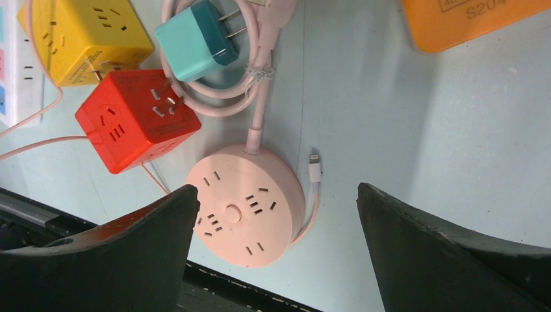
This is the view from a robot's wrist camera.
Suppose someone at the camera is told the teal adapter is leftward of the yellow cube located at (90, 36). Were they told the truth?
no
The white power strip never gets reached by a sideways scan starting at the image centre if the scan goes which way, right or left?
right
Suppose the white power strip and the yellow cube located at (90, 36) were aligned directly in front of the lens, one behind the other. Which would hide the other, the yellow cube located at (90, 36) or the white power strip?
the yellow cube
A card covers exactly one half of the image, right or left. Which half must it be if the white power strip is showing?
right
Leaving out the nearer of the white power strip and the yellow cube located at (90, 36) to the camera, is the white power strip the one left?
yes
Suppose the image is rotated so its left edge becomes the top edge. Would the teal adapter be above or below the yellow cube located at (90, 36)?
below
